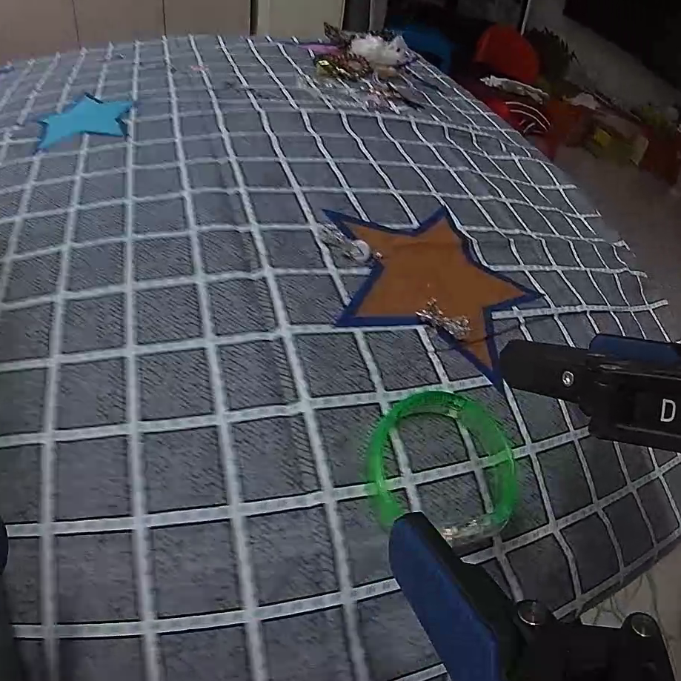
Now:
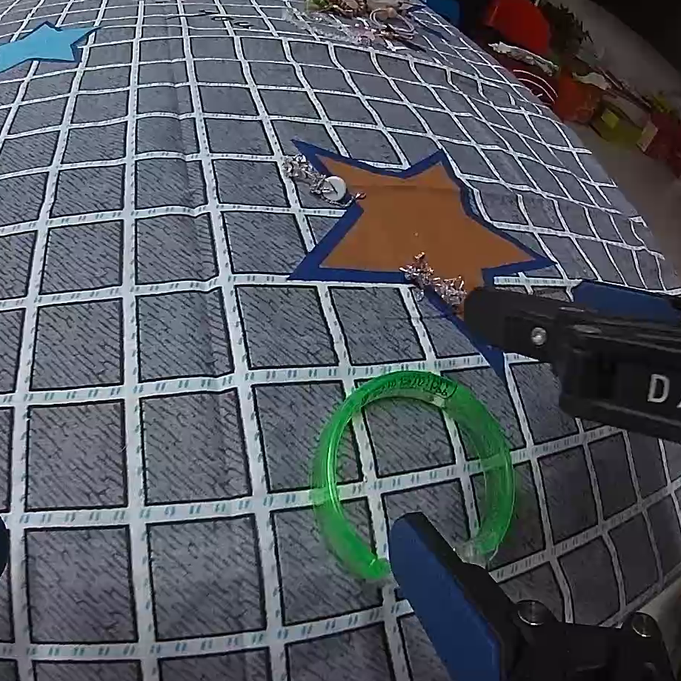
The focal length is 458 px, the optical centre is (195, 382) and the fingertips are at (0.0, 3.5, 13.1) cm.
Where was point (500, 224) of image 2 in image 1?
[496, 267]
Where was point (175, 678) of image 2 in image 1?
[273, 636]
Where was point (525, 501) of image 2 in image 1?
[527, 486]
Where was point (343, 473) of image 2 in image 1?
[386, 471]
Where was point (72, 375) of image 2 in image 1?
[174, 408]
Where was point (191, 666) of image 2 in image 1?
[285, 625]
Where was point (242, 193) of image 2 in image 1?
[288, 258]
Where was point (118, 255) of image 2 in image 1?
[197, 312]
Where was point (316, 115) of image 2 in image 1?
[338, 184]
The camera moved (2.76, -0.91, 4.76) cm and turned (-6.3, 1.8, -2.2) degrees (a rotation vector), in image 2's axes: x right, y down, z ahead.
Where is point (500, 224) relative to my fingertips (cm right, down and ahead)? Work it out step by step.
In image 1: (496, 267)
Lens distortion: too large to triangulate
Depth by eye ≈ 20.9 cm
Right of the camera ≈ 17.5 cm
Down from the camera ≈ -9.0 cm
Offset = (right, down, depth) − fingertips = (17.5, -9.0, 20.9) − (0.0, 3.5, 13.1) = (17.5, -12.5, 7.8) cm
Between the fingers? no
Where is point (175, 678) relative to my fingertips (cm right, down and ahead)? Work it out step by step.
In image 1: (273, 636)
Lens distortion: too large to triangulate
Depth by eye ≈ 11.7 cm
Right of the camera ≈ -0.6 cm
Down from the camera ≈ 8.9 cm
Offset = (right, down, depth) − fingertips = (-0.6, 8.9, 11.7) − (0.0, 3.5, 13.1) = (-0.6, 5.4, -1.4) cm
Between the fingers? no
